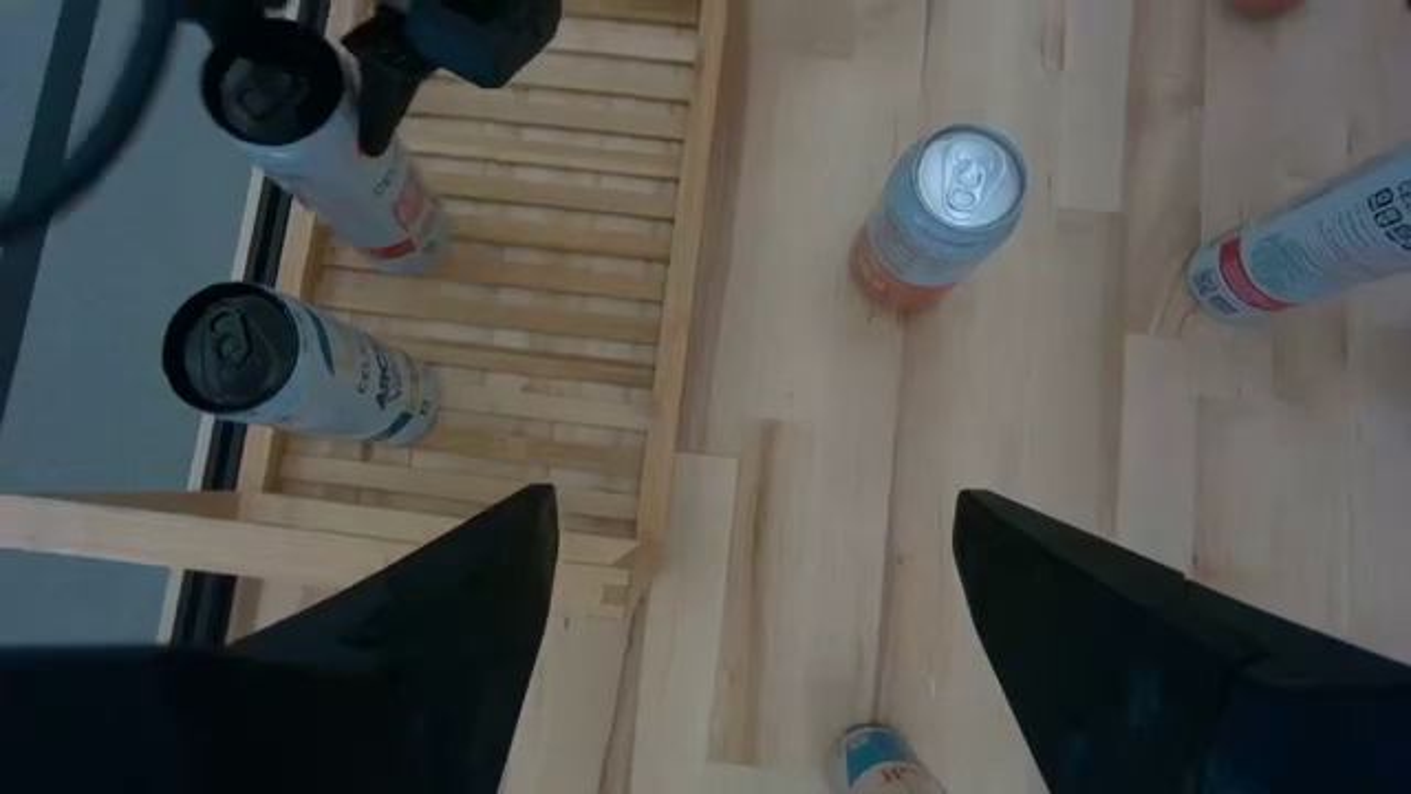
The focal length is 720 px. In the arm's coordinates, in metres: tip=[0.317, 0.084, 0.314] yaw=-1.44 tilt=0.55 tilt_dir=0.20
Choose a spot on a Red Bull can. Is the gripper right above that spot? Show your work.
Red Bull can: at (865, 757)
Where the gripper would land: (753, 545)
Gap right in the image ≈ 0.055 m
Gap up in the image ≈ -0.108 m
Image right, in the arm's axes = (cos(yaw), sin(yaw)) = (cos(-1.44), sin(-1.44)) = (0.130, -0.991)
Image up, in the arm's axes = (-sin(yaw), cos(yaw)) = (0.991, 0.130)
Move = gap right × image right + gap up × image up = 0.055 × (0.130, -0.991) + (-0.108) × (0.991, 0.130) = (-0.100, -0.069) m
Target = tip + move = (0.317, 0.084) + (-0.100, -0.069) = (0.217, 0.015) m
Length of the move = √((-0.100)² + (-0.069)²) = 0.121 m
Lined up (within 0.02 m)? 0.121 ≥ 0.02, so no
